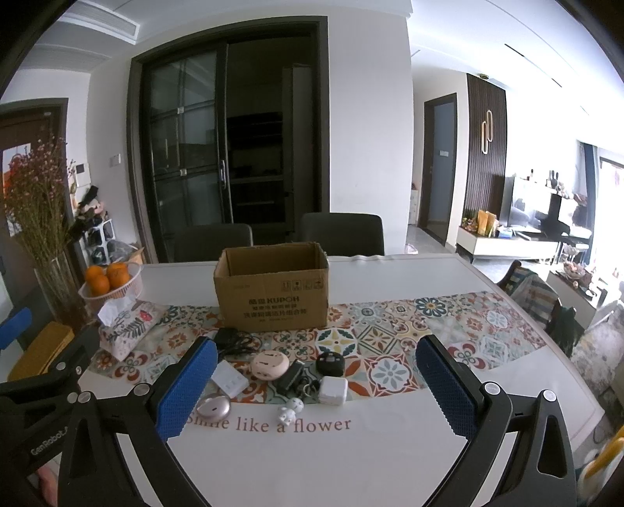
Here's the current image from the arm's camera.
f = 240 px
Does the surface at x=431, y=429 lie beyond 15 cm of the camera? yes
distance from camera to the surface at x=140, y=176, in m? around 1.452 m
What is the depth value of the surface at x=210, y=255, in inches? around 35.7 in
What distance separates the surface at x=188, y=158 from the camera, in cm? around 150.2 cm
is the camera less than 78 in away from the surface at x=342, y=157 yes
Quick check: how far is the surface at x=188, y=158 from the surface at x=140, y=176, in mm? around 454 mm
